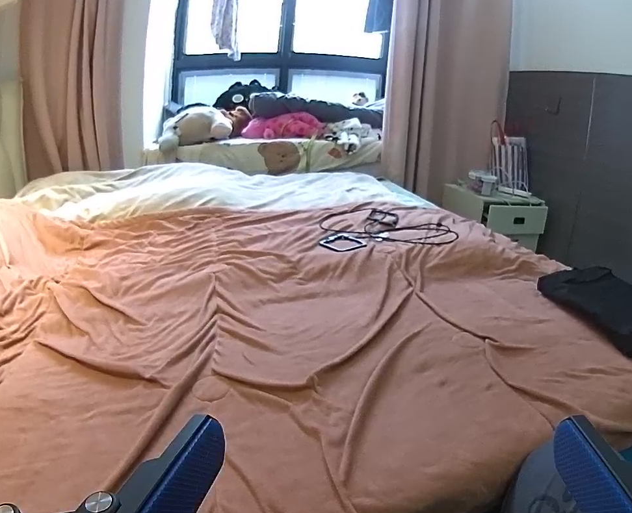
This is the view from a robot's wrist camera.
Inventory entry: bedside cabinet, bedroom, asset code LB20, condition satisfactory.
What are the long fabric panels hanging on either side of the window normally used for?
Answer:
Curtains are normally used to block light and provide privacy.
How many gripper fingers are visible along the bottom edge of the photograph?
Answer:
Two gripper fingers
What's the extra depth of point (139, 91) beyond the orange bedspread near (285, 342)? In mm, please. Just the number.
Answer:
1036
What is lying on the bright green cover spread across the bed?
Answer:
The cover is orange, not green; a black cable and a dark item lie on it.
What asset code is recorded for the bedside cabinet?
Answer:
The asset code recorded for the bedside cabinet is LB20.
